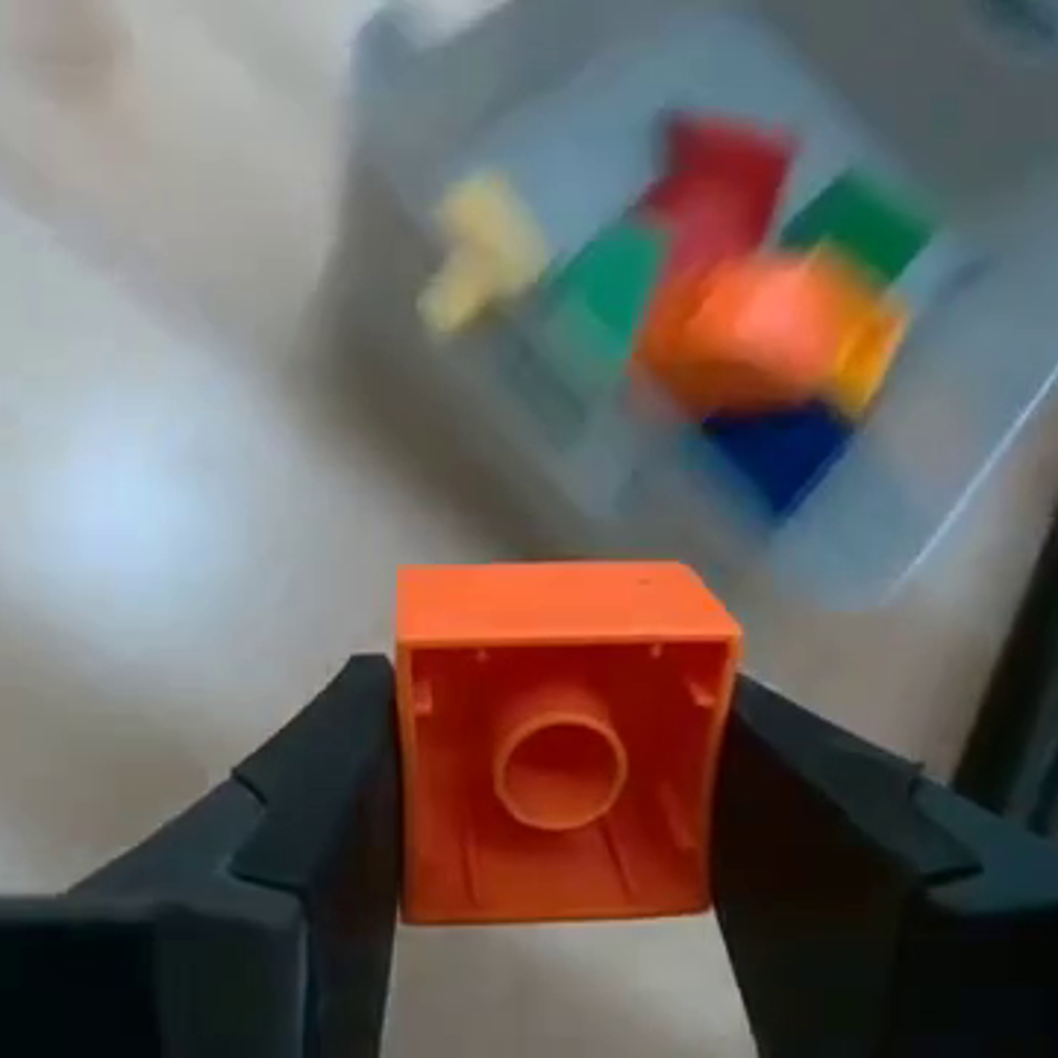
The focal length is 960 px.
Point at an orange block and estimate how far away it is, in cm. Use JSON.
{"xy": [565, 656], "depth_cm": 8.5}
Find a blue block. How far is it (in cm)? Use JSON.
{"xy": [780, 445], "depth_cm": 23.1}
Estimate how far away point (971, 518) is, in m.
0.277
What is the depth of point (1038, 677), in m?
0.259
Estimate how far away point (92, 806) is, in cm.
18.9
